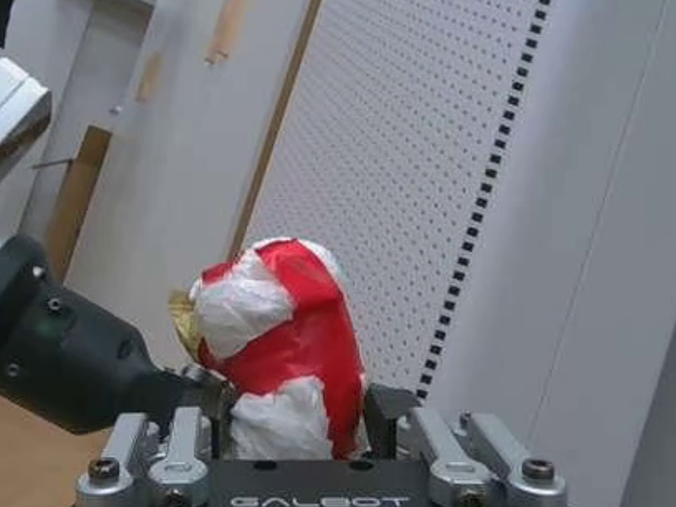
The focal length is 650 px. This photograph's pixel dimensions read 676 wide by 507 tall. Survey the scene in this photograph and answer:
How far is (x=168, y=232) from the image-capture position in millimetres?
1401

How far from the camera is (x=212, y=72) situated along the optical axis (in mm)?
1460

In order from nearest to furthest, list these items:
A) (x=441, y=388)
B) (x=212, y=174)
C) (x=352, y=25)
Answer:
(x=441, y=388), (x=352, y=25), (x=212, y=174)

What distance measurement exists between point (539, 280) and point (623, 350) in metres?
0.138

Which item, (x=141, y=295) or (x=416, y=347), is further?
(x=141, y=295)

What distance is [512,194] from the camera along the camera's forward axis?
0.592 m

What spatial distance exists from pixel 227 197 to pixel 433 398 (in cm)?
66.7

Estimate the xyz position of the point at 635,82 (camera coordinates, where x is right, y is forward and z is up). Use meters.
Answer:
(0.273, 0.633, 0.159)

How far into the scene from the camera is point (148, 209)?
1.594m

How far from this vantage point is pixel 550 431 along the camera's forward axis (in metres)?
0.628

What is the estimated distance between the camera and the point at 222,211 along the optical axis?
3.777 ft

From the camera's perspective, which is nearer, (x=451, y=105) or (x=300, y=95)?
(x=451, y=105)

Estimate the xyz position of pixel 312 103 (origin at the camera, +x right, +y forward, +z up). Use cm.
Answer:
(-4.1, 99.7, 23.0)

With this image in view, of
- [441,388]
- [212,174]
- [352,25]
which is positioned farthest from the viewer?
[212,174]

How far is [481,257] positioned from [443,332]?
0.075 metres

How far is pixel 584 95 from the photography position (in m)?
0.602

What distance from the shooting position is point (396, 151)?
2.468ft

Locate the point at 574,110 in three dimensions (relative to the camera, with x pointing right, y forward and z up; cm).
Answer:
(20.7, 59.9, 12.7)

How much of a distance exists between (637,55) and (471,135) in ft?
0.531

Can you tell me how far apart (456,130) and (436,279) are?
15.7cm

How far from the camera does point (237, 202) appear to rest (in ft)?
3.596

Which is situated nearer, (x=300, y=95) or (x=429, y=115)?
(x=429, y=115)

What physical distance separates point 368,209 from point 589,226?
0.243m
